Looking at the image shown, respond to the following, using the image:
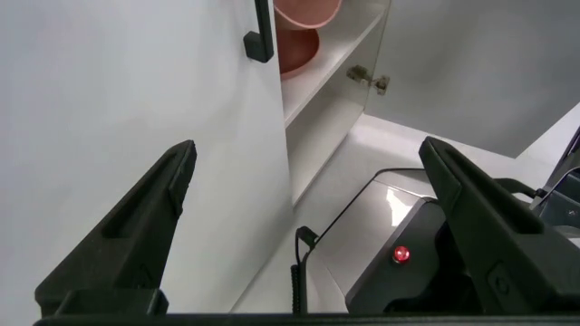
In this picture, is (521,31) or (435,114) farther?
(435,114)

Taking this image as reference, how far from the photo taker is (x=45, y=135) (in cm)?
13.6

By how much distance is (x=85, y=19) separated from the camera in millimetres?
128

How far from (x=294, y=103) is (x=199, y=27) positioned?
0.286 m

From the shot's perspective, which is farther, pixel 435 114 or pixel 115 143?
pixel 435 114

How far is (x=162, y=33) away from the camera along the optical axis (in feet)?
0.534

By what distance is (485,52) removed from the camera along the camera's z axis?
1.873 ft

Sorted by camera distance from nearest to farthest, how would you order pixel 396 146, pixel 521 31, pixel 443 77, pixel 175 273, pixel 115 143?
1. pixel 115 143
2. pixel 175 273
3. pixel 521 31
4. pixel 443 77
5. pixel 396 146

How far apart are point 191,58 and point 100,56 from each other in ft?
0.192

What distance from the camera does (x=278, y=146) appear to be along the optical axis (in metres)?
0.400

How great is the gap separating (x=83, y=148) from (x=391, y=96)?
716 mm

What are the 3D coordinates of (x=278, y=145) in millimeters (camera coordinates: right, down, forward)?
(-15, -29, 399)

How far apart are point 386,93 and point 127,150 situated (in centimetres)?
68.8

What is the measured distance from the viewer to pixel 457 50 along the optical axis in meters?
0.591

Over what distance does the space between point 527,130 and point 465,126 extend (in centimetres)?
12.3

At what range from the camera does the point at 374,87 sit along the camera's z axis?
749 mm

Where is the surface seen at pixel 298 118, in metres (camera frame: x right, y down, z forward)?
(0.024, -0.131, 0.796)

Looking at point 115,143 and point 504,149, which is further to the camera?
point 504,149

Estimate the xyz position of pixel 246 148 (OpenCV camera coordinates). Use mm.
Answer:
(-45, -20, 316)

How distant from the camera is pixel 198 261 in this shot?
0.348 meters

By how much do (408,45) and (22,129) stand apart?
66.5 centimetres

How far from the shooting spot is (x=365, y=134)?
92.6cm

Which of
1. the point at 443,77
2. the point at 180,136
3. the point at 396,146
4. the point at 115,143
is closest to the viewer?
the point at 115,143
